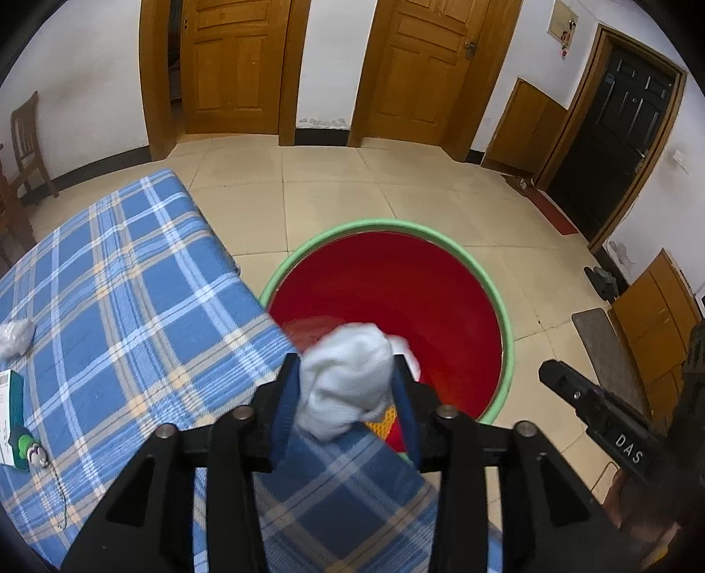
[request] I'm trying to figure out if the checked tablecloth seen at x=132, y=318 or the surface at x=202, y=251 is closer to the camera. Which?
Options: the checked tablecloth seen at x=132, y=318 | the surface at x=202, y=251
[reply] the checked tablecloth seen at x=132, y=318
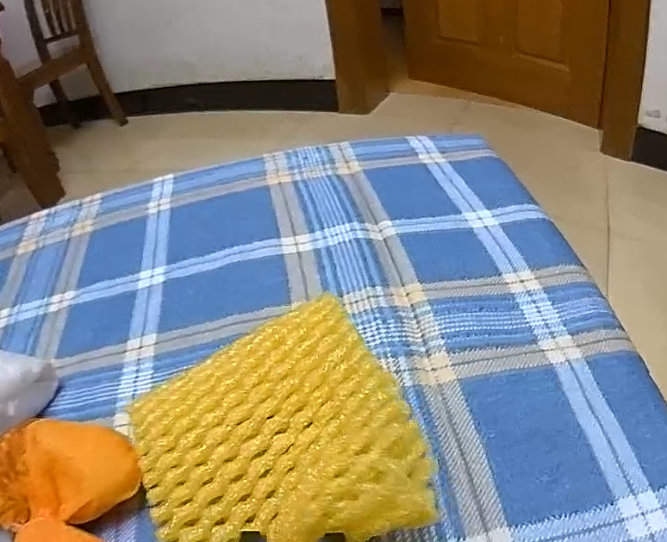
[request] I'm trying to figure out if the surface at x=408, y=495 or the blue checked tablecloth seen at x=395, y=235 is closer to the camera. Which?
Options: the blue checked tablecloth seen at x=395, y=235 | the surface at x=408, y=495
[reply] the surface at x=408, y=495
